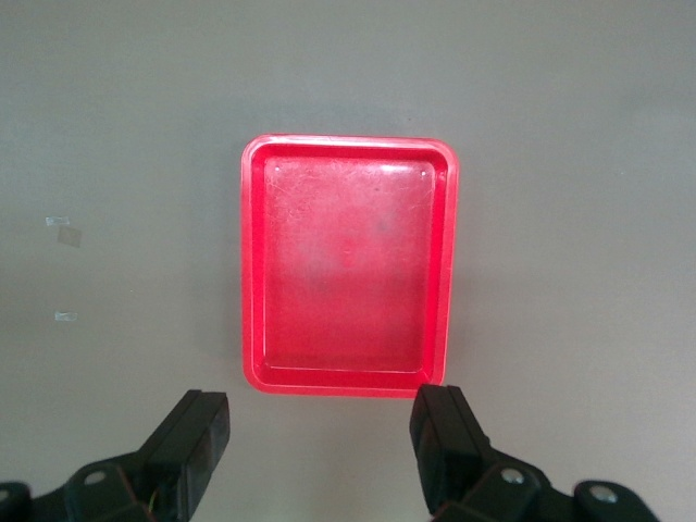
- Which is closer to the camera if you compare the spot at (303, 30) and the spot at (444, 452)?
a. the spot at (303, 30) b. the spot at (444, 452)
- b. the spot at (444, 452)
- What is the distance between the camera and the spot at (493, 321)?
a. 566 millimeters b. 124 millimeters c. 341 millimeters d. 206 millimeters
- a. 566 millimeters
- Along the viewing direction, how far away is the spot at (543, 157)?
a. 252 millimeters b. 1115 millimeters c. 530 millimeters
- c. 530 millimeters
